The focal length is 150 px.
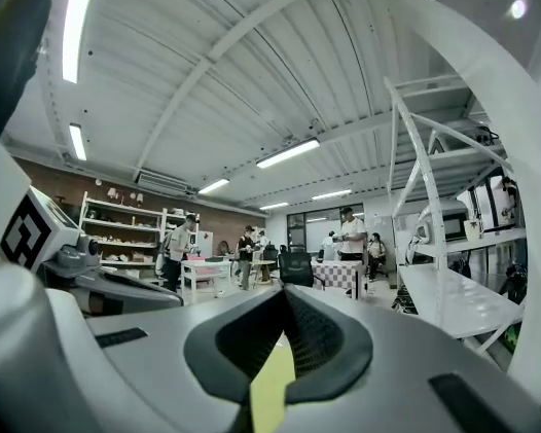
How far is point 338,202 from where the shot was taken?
454.1cm

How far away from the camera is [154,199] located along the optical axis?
4018 mm

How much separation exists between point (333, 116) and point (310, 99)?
0.50 meters

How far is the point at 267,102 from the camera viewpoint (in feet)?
5.86

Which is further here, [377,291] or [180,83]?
[377,291]

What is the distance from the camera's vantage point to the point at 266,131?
236.7cm

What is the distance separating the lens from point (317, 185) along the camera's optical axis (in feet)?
14.58

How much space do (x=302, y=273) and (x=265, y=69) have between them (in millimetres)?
2595

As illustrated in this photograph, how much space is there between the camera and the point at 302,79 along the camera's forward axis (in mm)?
1419

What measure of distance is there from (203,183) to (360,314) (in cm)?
496.0

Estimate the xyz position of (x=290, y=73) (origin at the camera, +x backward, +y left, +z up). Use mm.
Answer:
(-1350, -195, 1613)

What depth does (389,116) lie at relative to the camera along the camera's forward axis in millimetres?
1627

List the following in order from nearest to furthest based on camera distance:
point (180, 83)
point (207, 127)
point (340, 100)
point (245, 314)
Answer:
point (245, 314)
point (180, 83)
point (340, 100)
point (207, 127)

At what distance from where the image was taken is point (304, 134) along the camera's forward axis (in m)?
2.40

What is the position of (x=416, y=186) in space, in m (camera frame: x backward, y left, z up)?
(-0.815, -1.019, 0.201)

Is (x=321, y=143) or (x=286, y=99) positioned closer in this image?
(x=286, y=99)

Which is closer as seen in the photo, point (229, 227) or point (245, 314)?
point (245, 314)

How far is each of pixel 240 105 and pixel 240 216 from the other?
4.34m

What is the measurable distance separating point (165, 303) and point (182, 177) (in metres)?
4.68

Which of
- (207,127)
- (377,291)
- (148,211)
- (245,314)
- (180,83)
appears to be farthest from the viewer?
(148,211)

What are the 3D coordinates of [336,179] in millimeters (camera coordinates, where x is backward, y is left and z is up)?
(-4043, -1860, 1039)

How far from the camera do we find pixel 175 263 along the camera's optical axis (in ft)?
8.44

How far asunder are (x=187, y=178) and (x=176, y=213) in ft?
3.35
